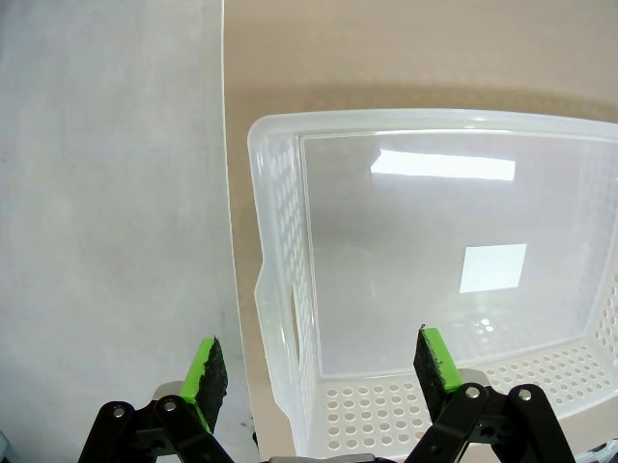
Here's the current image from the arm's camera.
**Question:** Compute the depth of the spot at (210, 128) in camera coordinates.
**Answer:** 100.6 cm

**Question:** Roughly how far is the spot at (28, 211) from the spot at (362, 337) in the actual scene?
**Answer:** 149.1 cm

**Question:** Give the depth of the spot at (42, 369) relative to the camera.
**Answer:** 144.9 cm

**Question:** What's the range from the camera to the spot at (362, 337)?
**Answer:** 24.6 cm

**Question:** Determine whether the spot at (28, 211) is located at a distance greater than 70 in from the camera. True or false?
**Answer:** false

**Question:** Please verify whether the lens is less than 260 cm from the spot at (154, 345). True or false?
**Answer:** true

